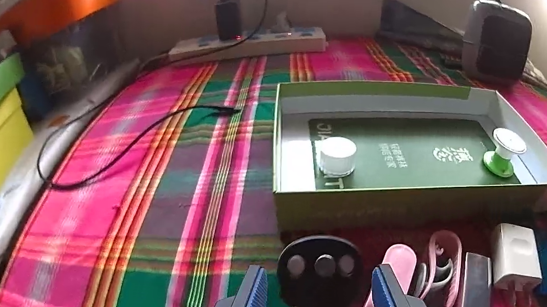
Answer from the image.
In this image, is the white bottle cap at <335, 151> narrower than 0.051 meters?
Yep.
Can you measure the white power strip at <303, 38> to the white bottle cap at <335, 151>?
0.292 meters or so.
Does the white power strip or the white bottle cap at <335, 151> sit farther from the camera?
The farther one is the white power strip.
